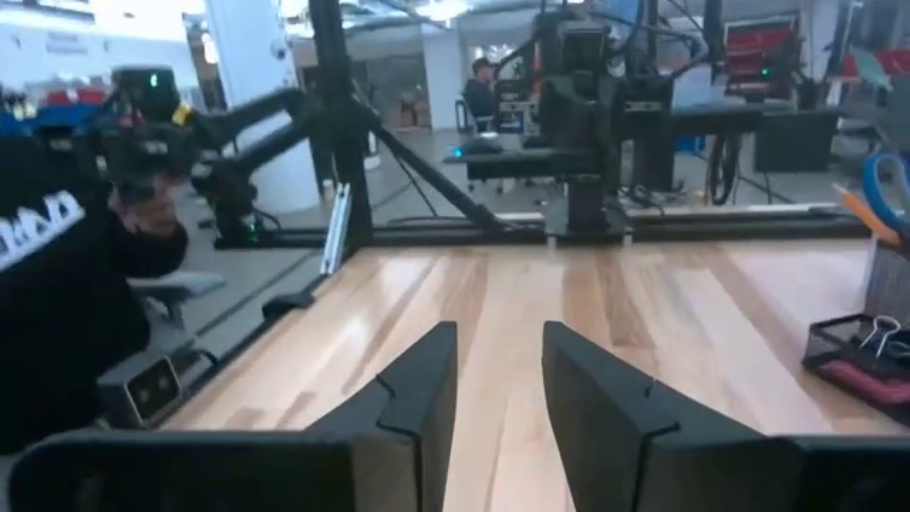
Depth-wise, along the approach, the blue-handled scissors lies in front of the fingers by 10 inches.
